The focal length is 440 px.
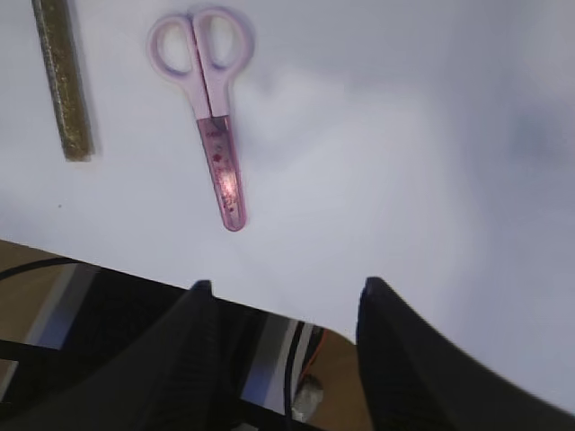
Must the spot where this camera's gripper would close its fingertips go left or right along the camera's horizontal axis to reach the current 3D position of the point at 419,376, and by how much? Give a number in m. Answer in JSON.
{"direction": "right", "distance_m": 0.023}

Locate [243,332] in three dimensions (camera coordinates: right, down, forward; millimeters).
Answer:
(-57, 170, 561)

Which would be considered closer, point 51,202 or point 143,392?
point 143,392

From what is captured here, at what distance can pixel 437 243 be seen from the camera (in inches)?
10.36

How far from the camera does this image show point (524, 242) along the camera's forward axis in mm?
259

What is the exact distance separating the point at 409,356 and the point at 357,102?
17.9 cm

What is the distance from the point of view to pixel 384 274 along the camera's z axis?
272 mm

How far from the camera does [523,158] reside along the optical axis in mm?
243

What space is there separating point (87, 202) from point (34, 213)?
3.6cm

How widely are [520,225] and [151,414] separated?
24.4cm

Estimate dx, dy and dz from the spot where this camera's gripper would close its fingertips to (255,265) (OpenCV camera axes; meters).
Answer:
(-0.020, 0.017, 0.156)

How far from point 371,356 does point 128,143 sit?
0.202 meters

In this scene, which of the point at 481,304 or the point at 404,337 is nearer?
the point at 404,337

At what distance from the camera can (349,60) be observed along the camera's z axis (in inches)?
9.16

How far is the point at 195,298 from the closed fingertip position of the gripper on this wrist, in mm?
27

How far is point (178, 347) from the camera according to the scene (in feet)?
0.275

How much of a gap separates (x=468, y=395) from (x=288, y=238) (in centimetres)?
20.4

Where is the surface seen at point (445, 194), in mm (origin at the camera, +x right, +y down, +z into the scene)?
(89, -2, 253)

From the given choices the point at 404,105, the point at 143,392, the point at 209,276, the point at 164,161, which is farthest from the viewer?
the point at 209,276

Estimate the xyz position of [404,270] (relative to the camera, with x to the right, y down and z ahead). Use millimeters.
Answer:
(71, 44, 271)

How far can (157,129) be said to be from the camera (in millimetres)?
253

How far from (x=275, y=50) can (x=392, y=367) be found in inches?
7.28

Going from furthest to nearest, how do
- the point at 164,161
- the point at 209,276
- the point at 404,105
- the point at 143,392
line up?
the point at 209,276, the point at 164,161, the point at 404,105, the point at 143,392

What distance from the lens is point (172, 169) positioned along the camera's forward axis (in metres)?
0.261

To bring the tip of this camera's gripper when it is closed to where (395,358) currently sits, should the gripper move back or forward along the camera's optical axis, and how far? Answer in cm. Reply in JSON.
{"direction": "back", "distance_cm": 3.4}

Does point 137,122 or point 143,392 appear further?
point 137,122

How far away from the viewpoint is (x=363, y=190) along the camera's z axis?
10.06 inches
